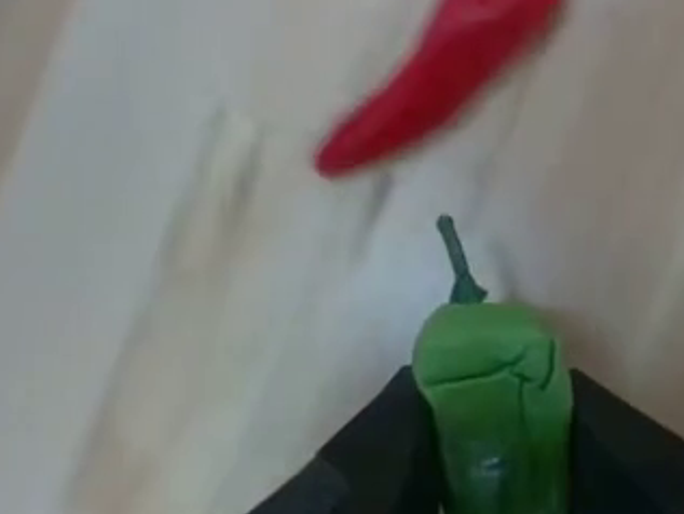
> Check whether the distance from the camera to the small green chili near (488, 435) is below 2 inches. True or false?
false
> Is it the case that the point at (9, 188) lies farther from the camera than the point at (566, 329)? True or false?
true
> What's the distance from my viewpoint to the point at (42, 3)? Use a full sentence.
The range from the camera to the point at (42, 3) is 6.3 inches.
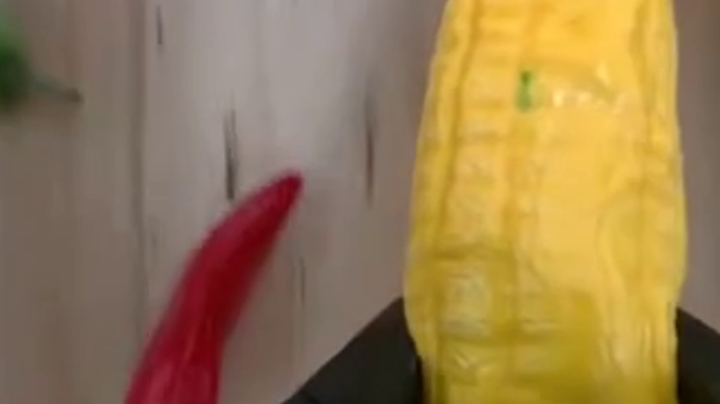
> Check whether the distance from the camera to the yellow corn cob near (545, 183) is below 5.6 inches. True or false?
true
> Is it the case that the point at (261, 174) lies farther from the camera than the point at (678, 367)? True or false?
true
> What's the distance from my viewpoint to the point at (465, 256)? Use a full sentence.
The range from the camera to the point at (465, 256) is 3.2 inches.
